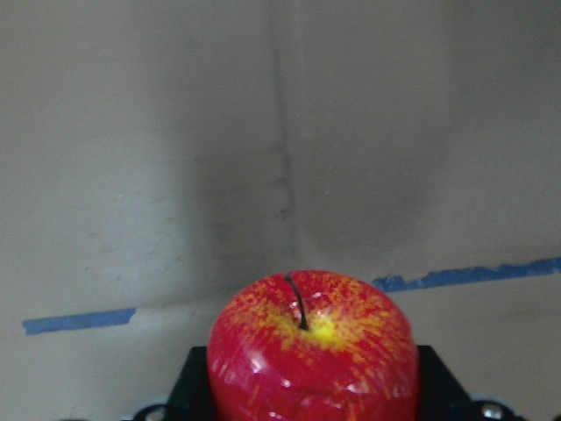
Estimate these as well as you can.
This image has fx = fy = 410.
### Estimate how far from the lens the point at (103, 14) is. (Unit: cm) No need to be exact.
Approx. 22cm.

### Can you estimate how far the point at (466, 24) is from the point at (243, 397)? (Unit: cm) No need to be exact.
Approx. 22cm.

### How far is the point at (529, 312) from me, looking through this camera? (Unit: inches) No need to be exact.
Approx. 10in.

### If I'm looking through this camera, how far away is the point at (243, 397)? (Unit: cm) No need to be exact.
Approx. 12cm.

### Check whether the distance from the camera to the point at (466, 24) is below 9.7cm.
No.

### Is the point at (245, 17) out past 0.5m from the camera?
No.

